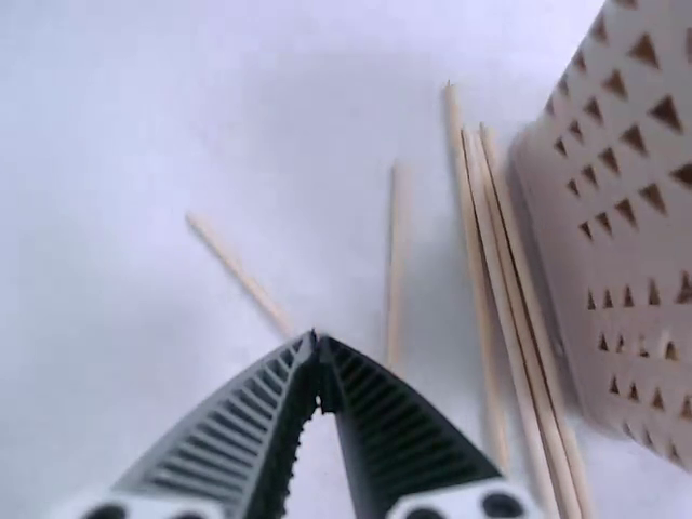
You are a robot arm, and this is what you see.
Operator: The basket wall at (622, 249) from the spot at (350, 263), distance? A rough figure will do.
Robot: roughly 11 centimetres
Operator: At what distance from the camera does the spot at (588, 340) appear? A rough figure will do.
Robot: roughly 18 centimetres
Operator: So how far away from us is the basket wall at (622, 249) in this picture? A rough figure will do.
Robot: roughly 14 centimetres
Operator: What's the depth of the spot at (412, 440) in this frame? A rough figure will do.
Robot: roughly 9 centimetres
